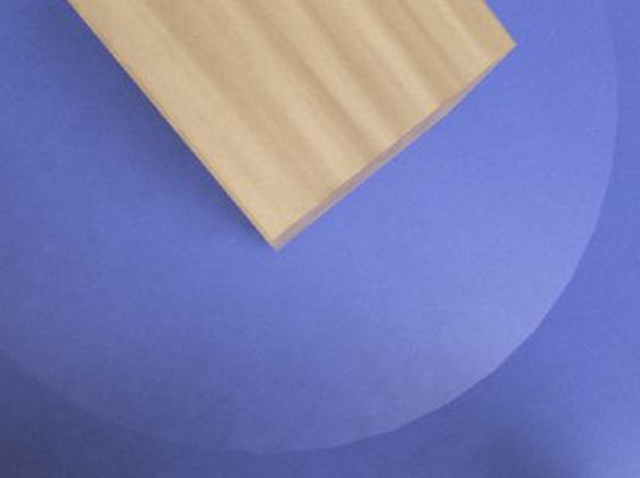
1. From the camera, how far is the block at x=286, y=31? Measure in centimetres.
9.0
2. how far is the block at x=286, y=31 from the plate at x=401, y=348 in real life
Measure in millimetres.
65
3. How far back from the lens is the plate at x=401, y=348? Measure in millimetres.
131
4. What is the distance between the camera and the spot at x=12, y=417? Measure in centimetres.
12.5
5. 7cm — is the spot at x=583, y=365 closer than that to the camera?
No.
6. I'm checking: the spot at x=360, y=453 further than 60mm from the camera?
Yes.
